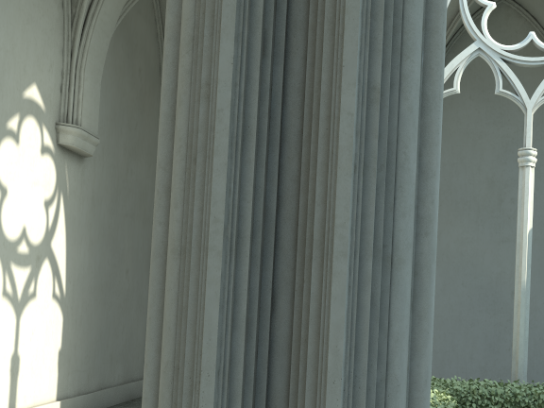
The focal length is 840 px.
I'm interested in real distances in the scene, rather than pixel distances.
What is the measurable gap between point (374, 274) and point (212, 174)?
636mm

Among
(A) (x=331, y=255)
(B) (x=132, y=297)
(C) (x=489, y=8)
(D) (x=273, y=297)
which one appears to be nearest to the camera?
(A) (x=331, y=255)

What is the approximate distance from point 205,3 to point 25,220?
828 cm

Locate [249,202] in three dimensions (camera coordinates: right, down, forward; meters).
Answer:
(-0.07, 0.00, 2.84)

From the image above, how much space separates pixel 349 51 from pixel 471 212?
515 inches

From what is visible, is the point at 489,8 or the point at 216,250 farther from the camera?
the point at 489,8

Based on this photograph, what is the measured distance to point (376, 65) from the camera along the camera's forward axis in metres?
2.83

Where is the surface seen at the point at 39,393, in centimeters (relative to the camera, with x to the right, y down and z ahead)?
(-307, 251, 1117)

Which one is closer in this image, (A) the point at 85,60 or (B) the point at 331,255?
(B) the point at 331,255

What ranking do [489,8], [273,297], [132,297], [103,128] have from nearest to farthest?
[273,297] → [489,8] → [103,128] → [132,297]

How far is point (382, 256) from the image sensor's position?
2.84m

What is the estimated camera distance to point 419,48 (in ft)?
9.75

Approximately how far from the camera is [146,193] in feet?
50.7

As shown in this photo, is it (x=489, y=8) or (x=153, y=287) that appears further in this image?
(x=489, y=8)

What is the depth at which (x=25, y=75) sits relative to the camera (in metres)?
10.6

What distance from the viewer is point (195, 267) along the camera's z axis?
2.84 meters

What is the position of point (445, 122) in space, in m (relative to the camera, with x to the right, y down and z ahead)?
(3.25, -1.53, 15.65)

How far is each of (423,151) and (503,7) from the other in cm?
1379

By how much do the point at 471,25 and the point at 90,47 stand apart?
526 cm

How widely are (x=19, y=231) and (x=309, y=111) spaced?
8288 mm

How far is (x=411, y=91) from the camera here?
2.93m

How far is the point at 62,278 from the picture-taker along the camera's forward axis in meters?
11.9

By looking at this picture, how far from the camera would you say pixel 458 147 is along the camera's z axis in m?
15.6
